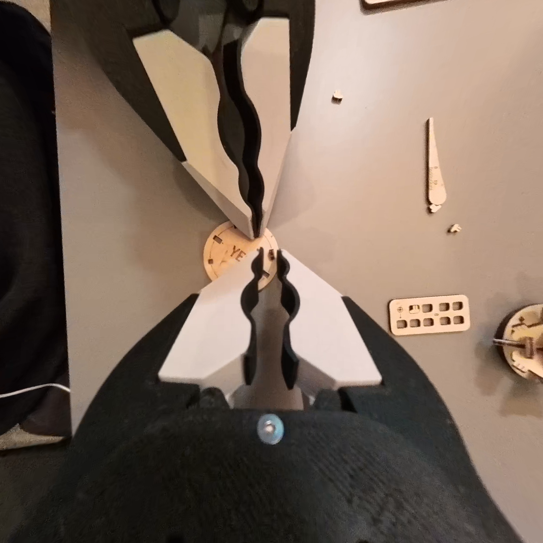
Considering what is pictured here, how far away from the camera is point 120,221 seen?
6.35 inches

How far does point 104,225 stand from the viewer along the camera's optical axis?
0.529 ft

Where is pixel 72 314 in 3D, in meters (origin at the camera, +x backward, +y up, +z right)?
(-0.162, -0.030, -0.141)

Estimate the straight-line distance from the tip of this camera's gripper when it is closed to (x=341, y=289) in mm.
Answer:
57

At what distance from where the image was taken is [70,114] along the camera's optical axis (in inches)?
6.32

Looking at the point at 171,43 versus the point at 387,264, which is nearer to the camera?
the point at 171,43

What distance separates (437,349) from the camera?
161mm

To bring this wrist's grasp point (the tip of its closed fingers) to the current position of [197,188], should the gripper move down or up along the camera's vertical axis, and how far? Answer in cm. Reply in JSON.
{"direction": "up", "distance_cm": 4.4}

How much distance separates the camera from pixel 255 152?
0.12 metres

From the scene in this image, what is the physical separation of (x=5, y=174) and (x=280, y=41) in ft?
0.65

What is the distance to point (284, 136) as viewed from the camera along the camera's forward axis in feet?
0.39

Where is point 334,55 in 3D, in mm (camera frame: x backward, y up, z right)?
(-159, 151, 44)

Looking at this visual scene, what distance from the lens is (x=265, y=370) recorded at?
0.530 ft

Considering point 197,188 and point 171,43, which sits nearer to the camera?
point 171,43

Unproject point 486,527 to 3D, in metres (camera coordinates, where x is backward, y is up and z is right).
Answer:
(-0.040, -0.045, 0.038)

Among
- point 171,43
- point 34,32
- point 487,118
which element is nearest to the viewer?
point 171,43

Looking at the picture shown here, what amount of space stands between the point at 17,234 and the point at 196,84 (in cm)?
17.2

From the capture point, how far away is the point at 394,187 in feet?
0.53

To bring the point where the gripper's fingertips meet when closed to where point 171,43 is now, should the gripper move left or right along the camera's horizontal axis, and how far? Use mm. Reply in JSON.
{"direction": "left", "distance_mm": 36}

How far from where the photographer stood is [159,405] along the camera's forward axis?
2.27 inches

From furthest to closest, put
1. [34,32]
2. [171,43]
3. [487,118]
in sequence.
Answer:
[34,32]
[487,118]
[171,43]

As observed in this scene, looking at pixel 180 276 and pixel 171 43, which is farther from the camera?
pixel 180 276

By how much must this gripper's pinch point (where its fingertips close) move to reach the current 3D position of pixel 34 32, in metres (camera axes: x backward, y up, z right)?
(-0.070, 0.219, -0.232)

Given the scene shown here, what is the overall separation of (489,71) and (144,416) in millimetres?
272

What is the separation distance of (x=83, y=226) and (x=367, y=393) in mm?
198

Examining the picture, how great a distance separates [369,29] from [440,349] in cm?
22.9

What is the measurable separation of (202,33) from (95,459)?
0.16 metres
